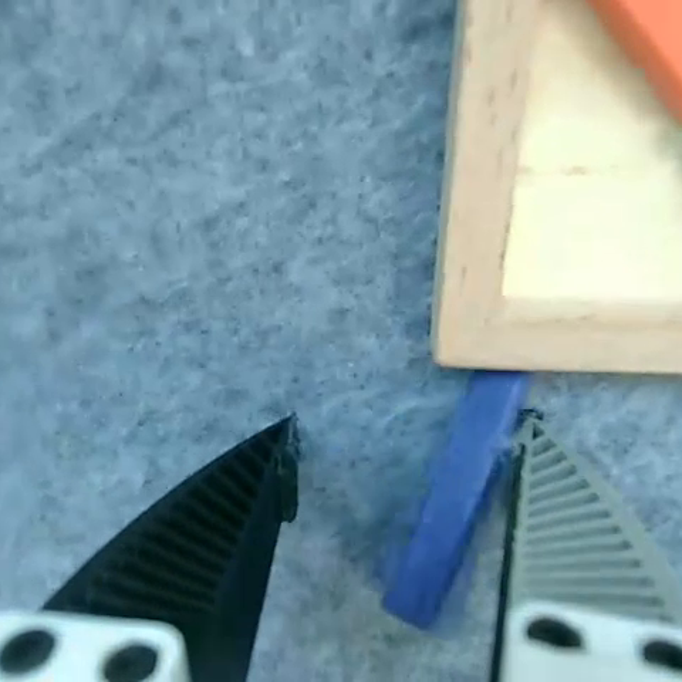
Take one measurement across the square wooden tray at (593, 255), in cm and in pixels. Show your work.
Physical size: about 5.1 cm
Edges: (606, 370), (614, 42)
Size in pixels = sqrt((614 - 606)^2 + (370 - 42)^2) = 328 px
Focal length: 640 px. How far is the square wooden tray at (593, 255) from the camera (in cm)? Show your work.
Depth = focal length * physical size / size in pixels = 640 * 5.1 / 328 = 10.0 cm
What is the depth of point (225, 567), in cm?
9.1
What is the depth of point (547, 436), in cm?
11.4
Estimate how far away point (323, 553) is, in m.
0.13
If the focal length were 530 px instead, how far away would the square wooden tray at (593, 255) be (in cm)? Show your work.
Depth = focal length * physical size / size in pixels = 530 * 5.1 / 328 = 8.2 cm
